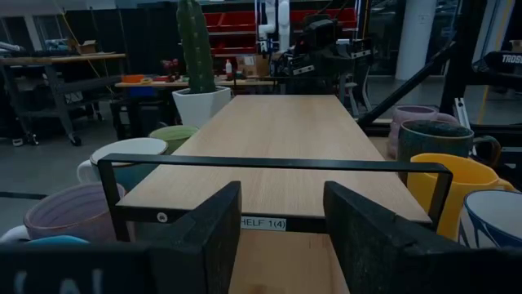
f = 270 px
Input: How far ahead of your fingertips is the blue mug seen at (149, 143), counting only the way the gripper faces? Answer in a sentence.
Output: Moving straight along its axis, the tool tip reaches the level of the blue mug seen at (149, 143) after 25.1 cm.
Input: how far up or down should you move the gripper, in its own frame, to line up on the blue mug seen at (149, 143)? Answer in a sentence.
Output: The up/down move of the end effector in its own frame that lines it up with the blue mug seen at (149, 143) is 6.2 cm down.
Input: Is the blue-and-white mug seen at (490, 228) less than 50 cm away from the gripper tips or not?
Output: Yep
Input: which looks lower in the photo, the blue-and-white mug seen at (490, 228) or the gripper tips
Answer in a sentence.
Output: In the photo, the blue-and-white mug seen at (490, 228) appears lower than the gripper tips.
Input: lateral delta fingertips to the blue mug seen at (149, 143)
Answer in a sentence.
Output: The off-center distance of the blue mug seen at (149, 143) from the gripper centerline is 16.9 cm left.
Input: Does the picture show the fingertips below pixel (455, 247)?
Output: Nope.
